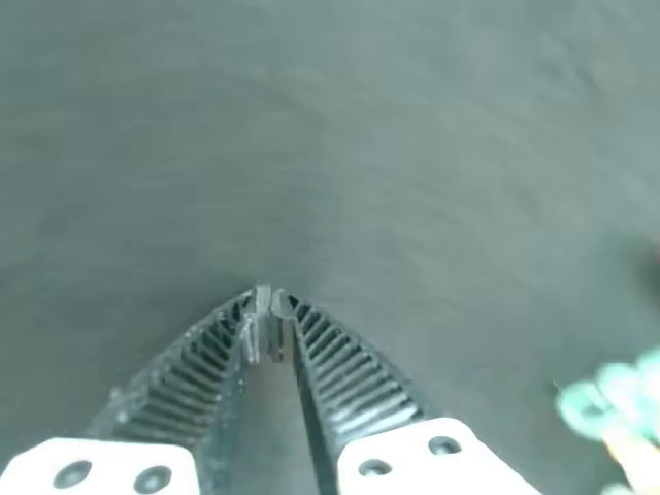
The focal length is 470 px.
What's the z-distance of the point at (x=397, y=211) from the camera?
14cm
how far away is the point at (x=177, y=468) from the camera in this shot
8cm
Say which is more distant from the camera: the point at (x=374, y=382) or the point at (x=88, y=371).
the point at (x=88, y=371)
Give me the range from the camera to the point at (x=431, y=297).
14cm
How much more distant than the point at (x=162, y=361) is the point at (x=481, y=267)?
4cm
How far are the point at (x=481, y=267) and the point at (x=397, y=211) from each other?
3cm
